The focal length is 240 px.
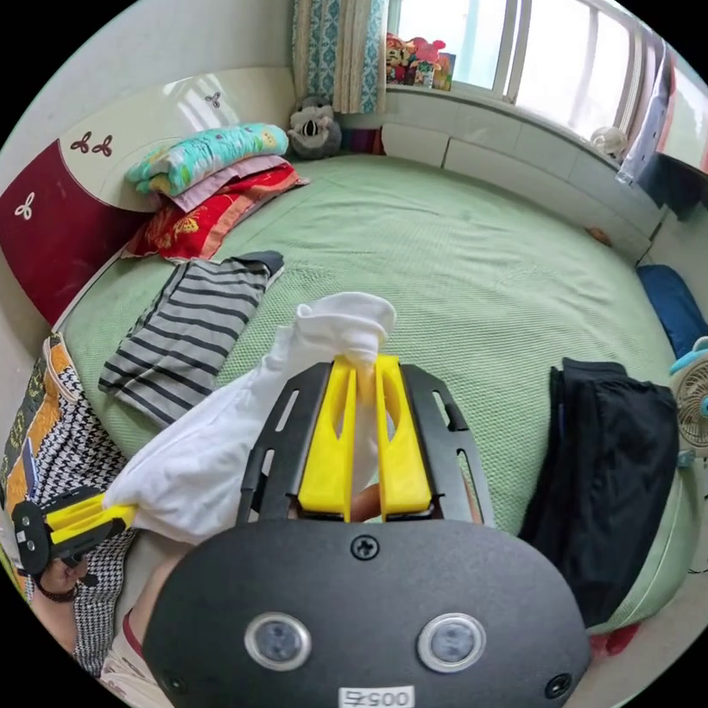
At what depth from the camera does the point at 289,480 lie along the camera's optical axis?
64 mm

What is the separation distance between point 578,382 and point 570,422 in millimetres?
53

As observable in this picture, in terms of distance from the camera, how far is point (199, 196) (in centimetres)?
53.0

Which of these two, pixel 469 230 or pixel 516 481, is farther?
pixel 469 230

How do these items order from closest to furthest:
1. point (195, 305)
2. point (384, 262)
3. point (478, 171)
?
point (195, 305) < point (384, 262) < point (478, 171)

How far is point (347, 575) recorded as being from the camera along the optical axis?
0.04 metres

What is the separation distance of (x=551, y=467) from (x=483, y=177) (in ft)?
4.25

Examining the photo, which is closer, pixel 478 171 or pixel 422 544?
pixel 422 544

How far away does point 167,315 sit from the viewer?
0.39 metres

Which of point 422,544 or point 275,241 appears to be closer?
point 422,544

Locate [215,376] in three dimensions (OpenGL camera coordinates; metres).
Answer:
(-0.211, -0.031, -0.335)

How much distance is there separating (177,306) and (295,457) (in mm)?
474

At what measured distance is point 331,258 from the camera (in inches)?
19.43

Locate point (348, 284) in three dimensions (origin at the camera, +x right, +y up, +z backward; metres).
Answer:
(-0.012, 0.131, -0.447)

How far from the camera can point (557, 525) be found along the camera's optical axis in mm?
148

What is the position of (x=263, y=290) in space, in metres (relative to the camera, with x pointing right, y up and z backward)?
(-0.162, 0.114, -0.412)

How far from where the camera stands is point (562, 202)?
0.78 m

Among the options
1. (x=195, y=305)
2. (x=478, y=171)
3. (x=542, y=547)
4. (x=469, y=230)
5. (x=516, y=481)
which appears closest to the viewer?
(x=542, y=547)

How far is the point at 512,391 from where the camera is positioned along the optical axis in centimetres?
32.2

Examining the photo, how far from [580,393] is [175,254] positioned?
2.908 ft

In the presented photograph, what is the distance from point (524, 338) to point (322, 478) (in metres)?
0.45

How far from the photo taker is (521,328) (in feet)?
1.28

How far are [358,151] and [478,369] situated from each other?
1334 millimetres
